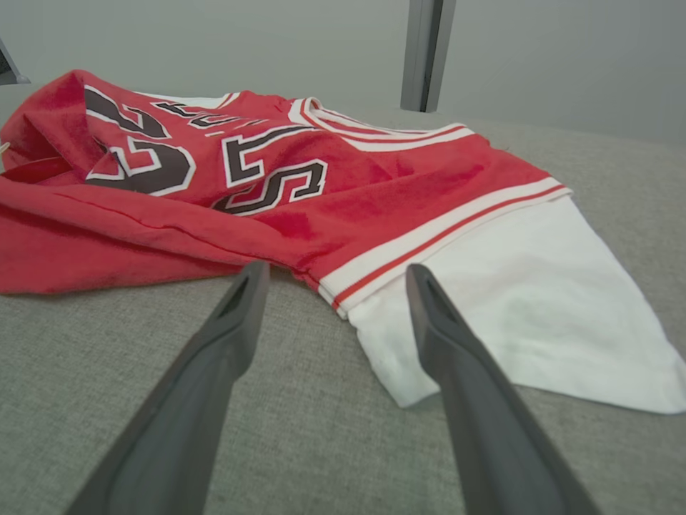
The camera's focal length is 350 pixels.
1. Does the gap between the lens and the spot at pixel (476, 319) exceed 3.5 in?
yes
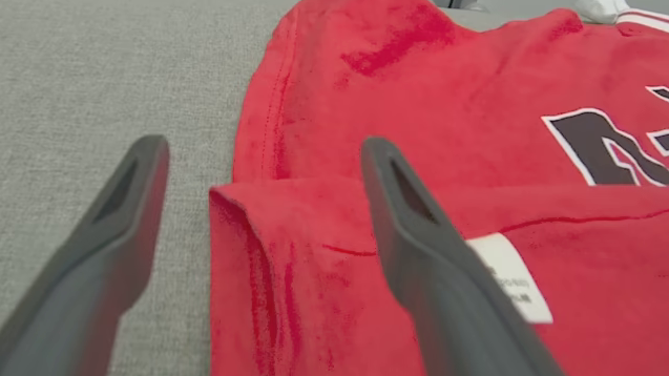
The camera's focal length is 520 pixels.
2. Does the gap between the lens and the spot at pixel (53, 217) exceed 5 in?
yes
